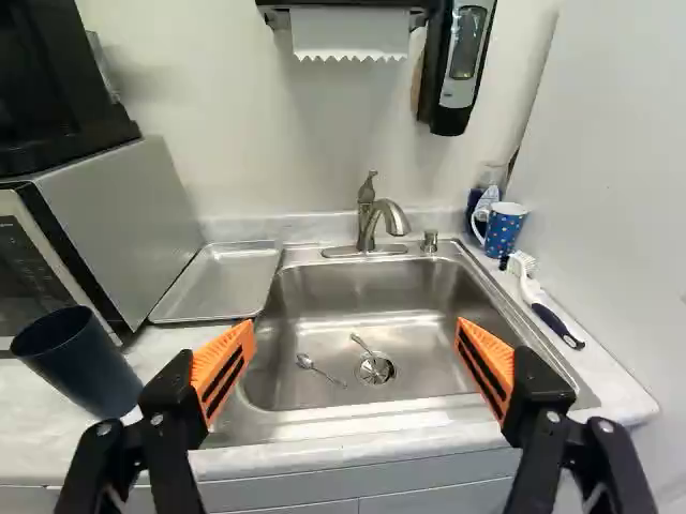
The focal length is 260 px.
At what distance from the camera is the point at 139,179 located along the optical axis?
513 millimetres

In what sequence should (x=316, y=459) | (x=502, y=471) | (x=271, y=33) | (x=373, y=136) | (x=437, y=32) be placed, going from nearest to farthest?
(x=316, y=459)
(x=502, y=471)
(x=437, y=32)
(x=271, y=33)
(x=373, y=136)

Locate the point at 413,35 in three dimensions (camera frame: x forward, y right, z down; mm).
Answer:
(577, 136, -539)

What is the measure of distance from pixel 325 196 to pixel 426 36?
450mm

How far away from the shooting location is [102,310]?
416 millimetres

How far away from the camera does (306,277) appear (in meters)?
0.747

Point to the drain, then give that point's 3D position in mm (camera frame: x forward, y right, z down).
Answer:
(375, 371), at (695, 59, 275)

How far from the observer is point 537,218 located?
647 mm

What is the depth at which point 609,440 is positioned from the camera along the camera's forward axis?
94mm

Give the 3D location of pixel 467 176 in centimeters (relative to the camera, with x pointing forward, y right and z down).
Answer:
(77.7, 34.7, -28.5)

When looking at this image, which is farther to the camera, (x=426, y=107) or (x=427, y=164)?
(x=427, y=164)

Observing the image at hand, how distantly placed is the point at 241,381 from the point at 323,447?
190 millimetres

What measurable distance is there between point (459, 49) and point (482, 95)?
0.617 ft

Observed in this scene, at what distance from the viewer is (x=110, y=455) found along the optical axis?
0.092m

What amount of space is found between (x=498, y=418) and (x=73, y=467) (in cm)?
17.8

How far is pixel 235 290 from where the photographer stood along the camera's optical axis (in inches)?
25.23

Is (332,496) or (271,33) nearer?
(332,496)

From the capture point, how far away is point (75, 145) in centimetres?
40.1

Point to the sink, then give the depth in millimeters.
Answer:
(364, 300), 796 millimeters
